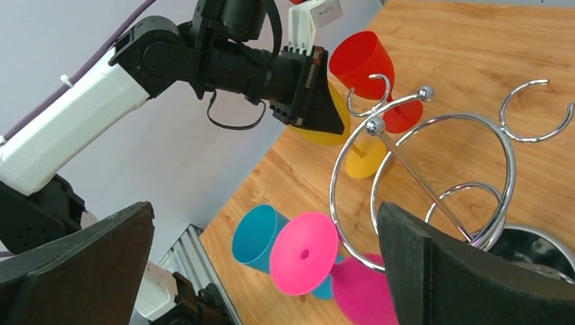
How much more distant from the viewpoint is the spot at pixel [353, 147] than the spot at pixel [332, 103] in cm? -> 11.2
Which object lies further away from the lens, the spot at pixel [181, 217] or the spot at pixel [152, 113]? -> spot at pixel [181, 217]
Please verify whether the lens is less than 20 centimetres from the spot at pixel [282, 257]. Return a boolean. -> false
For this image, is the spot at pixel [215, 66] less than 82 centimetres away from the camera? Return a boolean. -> true
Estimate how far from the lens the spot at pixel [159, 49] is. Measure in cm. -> 38.6
